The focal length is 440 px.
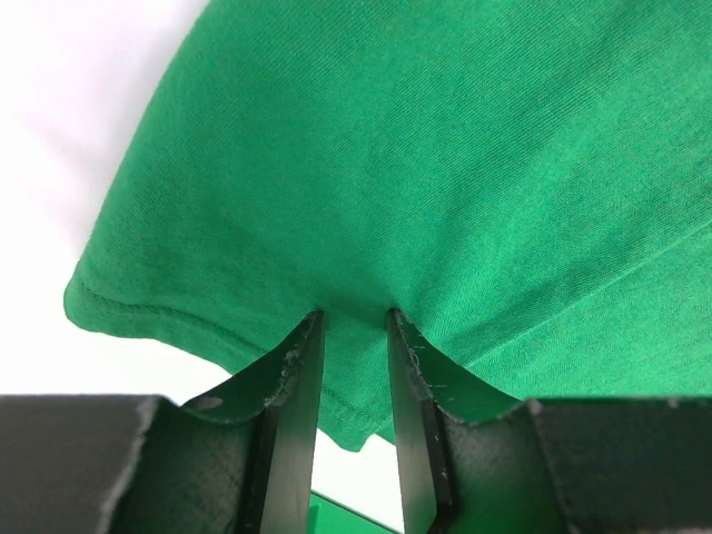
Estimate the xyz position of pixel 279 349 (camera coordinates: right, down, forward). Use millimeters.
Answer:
(-18, 21, 106)

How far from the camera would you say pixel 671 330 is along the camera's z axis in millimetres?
144

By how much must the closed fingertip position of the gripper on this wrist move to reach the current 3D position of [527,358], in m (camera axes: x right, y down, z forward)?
(0.066, 0.017, 0.009)

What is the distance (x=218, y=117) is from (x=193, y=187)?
2.2cm

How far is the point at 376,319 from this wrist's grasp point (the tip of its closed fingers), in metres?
0.009

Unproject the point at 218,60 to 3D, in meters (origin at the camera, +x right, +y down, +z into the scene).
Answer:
(-0.028, -0.042, 0.090)

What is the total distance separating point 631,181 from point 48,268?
18.3 cm

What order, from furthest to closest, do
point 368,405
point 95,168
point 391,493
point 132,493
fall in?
1. point 391,493
2. point 368,405
3. point 95,168
4. point 132,493

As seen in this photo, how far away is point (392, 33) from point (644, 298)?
0.113 meters

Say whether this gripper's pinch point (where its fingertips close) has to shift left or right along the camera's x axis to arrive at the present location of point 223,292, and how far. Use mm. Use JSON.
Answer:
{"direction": "left", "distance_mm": 42}

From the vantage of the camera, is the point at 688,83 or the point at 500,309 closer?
the point at 688,83

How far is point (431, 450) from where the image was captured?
61mm

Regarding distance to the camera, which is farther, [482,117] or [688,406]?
[482,117]

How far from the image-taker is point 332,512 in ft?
0.841

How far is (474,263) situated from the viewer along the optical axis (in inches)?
5.08

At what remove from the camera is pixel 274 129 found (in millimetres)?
104

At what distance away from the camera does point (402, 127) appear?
4.09 inches

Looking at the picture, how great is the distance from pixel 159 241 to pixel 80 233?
0.036 meters

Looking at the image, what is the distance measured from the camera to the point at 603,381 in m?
0.164

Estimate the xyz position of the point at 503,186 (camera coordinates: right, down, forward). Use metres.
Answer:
(0.038, -0.020, 0.112)

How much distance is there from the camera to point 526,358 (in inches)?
6.26

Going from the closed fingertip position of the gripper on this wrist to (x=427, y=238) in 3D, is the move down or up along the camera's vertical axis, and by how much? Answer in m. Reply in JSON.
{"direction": "up", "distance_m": 0.025}

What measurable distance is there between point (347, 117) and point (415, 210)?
3.2 cm

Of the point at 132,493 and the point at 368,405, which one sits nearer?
the point at 132,493

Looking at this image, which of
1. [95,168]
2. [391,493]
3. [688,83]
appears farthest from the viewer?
[391,493]

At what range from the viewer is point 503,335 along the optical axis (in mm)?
144

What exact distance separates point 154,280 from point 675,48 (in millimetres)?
145
